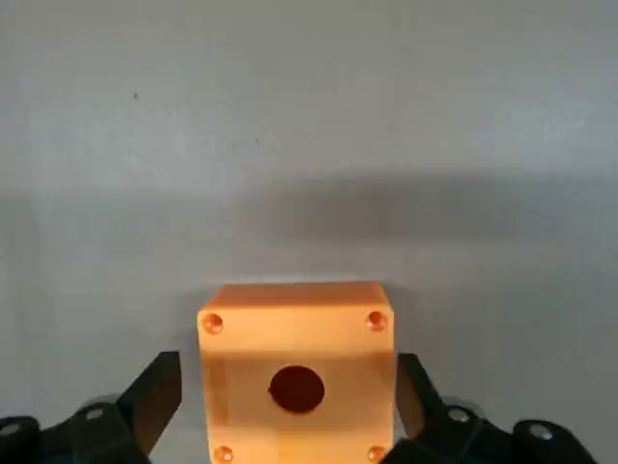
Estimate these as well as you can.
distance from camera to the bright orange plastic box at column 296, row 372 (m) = 0.154
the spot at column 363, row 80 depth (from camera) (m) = 0.162
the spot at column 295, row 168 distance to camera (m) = 0.168
